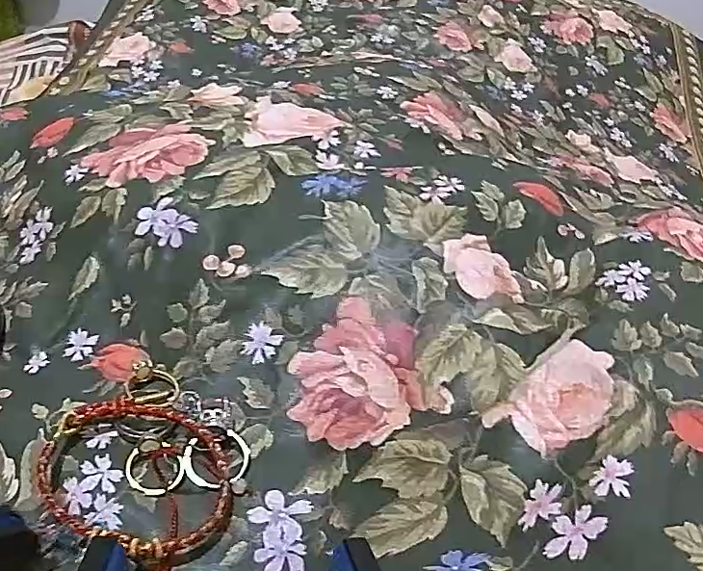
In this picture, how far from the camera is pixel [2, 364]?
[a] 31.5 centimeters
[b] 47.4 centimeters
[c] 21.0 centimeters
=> [c] 21.0 centimeters
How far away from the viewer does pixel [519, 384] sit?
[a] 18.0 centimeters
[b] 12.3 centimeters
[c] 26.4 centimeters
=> [a] 18.0 centimeters
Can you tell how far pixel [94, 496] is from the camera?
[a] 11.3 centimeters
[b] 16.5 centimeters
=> [b] 16.5 centimeters
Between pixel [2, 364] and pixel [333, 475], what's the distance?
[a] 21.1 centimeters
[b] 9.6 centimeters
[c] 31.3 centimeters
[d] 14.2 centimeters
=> [d] 14.2 centimeters
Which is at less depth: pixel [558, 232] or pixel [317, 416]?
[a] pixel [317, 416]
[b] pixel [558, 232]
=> [a] pixel [317, 416]
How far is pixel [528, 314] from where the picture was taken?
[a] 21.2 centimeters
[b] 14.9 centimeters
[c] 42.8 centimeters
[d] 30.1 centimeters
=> [a] 21.2 centimeters
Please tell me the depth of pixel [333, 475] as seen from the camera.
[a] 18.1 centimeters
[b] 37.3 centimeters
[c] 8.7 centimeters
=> [a] 18.1 centimeters
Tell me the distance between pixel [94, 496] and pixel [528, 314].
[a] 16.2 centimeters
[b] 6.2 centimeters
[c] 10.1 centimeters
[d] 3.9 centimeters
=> [a] 16.2 centimeters
